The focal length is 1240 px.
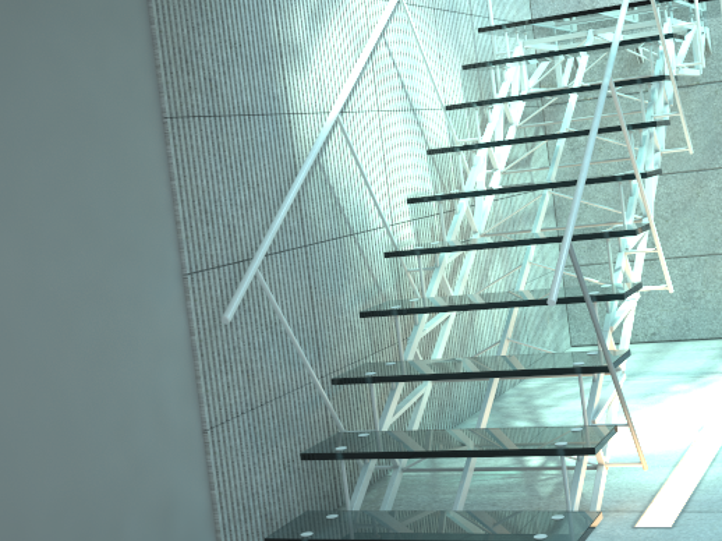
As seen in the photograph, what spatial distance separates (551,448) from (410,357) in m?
0.83

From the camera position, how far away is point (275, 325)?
3.57 metres

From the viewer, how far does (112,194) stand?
295 cm

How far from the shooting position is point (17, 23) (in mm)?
2686

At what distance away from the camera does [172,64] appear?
3183 millimetres

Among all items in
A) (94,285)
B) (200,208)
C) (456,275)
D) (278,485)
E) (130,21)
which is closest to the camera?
(94,285)

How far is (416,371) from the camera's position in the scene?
3.56 m

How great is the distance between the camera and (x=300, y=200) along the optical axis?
3.76 m

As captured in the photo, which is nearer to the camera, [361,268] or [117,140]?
[117,140]

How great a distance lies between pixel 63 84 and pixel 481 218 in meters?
2.07

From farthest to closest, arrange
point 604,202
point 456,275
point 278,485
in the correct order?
point 604,202 > point 456,275 > point 278,485

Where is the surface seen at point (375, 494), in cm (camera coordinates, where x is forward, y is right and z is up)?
(393, 5, -70)

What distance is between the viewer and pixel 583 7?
5.92 m

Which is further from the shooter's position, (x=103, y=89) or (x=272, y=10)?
(x=272, y=10)

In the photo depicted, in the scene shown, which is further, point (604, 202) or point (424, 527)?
point (604, 202)

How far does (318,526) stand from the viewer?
3273 millimetres

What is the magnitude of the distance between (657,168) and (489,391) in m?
1.29

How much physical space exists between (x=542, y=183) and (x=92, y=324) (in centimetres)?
172

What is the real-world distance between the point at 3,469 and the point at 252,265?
0.94 m

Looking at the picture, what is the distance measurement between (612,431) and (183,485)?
1.11 m

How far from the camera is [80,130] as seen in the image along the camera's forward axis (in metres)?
2.85

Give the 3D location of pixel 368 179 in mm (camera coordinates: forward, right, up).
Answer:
(4199, 26, 312)

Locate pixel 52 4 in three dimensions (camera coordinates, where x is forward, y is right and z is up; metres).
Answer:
(2.79, -0.70, 0.60)
